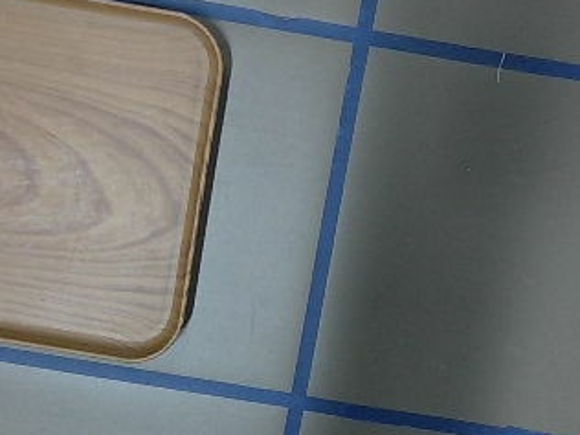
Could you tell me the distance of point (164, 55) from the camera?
1.716 ft

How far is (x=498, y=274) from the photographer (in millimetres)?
545

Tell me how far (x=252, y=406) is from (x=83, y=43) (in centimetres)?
25.7

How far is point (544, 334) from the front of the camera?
55.1 cm

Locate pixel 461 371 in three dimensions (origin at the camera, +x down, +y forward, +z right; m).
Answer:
(0.100, 0.558, 0.112)

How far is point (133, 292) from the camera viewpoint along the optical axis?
21.73 inches

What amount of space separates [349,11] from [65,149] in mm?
198

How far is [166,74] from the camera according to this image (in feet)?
1.723

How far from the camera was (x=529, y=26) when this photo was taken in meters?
0.515

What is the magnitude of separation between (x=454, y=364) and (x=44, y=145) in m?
0.296

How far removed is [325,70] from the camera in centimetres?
52.4

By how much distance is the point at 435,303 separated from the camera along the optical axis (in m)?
0.550

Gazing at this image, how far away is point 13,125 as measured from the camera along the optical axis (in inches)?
21.01

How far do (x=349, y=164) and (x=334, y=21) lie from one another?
9.0 centimetres

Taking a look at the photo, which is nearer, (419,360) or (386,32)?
(386,32)

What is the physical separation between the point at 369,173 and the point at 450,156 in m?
0.052

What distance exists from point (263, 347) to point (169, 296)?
0.069 m

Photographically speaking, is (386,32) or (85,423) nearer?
(386,32)

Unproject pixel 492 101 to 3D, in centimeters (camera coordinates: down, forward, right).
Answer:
(-7.2, 52.4, 12.7)

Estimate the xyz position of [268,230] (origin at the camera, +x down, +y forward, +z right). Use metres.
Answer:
(0.008, 0.544, -0.013)
